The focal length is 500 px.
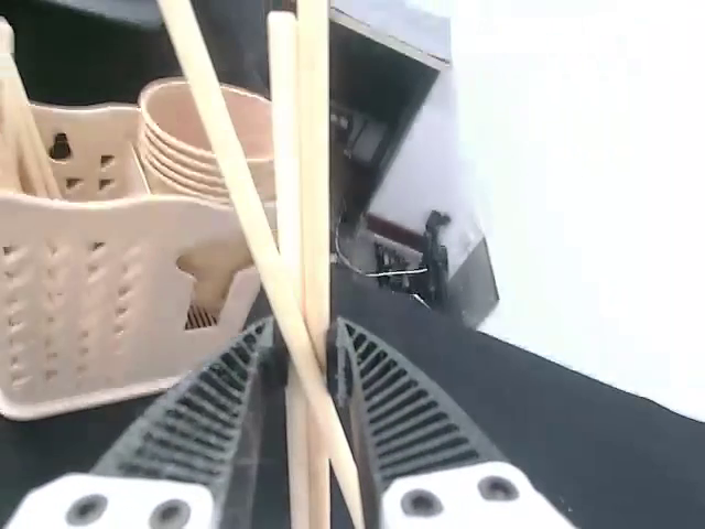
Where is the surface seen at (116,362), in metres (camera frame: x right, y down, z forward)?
(-0.132, 0.058, 0.288)

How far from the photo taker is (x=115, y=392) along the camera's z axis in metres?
0.308

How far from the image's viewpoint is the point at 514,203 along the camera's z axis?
1.306m

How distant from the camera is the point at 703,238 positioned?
2.531ft

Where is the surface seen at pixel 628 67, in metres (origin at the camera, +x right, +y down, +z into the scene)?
(0.569, -0.388, 1.011)

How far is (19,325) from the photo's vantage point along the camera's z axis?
9.06 inches

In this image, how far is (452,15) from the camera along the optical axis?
61.83 inches

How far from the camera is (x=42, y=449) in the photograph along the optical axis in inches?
10.86

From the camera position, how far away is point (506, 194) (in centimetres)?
134.9

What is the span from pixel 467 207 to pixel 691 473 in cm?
114.4

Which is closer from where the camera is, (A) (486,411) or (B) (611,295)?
(A) (486,411)

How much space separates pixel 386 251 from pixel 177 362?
147.4 cm

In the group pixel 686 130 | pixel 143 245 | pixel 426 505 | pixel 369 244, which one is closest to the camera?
pixel 426 505

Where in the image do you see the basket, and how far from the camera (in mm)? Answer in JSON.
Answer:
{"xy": [98, 287], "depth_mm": 234}

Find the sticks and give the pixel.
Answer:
(304,166)

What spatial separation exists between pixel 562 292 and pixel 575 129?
37.8 centimetres

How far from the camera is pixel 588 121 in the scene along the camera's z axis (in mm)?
1095

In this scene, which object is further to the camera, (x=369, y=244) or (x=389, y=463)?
(x=369, y=244)

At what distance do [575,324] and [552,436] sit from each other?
632 millimetres
